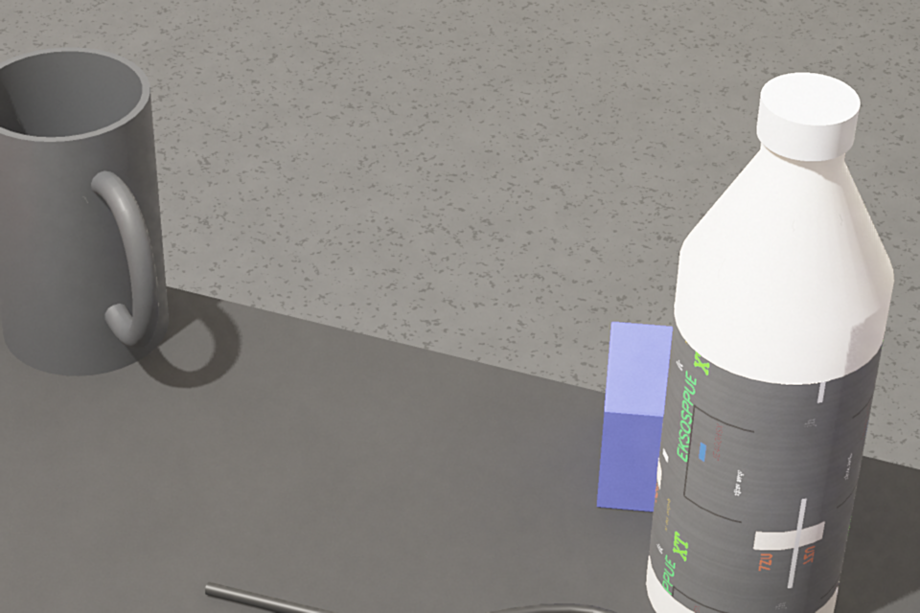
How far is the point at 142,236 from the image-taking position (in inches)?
31.46

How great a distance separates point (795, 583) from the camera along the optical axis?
73.2 cm

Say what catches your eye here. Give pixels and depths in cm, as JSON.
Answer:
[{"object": "mug", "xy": [79, 213], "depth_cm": 81.9}]

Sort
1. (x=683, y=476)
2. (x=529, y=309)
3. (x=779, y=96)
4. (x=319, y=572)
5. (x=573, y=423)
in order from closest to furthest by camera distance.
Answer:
(x=779, y=96) < (x=683, y=476) < (x=319, y=572) < (x=573, y=423) < (x=529, y=309)

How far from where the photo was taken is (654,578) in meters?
0.764

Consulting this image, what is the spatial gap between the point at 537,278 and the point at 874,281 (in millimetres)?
1461

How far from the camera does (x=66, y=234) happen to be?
824 mm

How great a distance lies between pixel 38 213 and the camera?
81.8 cm

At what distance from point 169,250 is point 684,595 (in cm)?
146.6

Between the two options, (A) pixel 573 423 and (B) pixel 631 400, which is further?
(A) pixel 573 423

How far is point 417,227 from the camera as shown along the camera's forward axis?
2195 millimetres

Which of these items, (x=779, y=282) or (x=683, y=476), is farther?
(x=683, y=476)

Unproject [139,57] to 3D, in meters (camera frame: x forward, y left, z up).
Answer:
(2.452, 0.371, 0.288)

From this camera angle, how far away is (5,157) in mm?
807

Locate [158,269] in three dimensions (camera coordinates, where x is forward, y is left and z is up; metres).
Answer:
(0.867, 0.123, 0.015)

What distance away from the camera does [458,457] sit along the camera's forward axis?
0.832 m

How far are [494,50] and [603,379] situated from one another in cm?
61.1

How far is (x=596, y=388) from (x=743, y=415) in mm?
1310
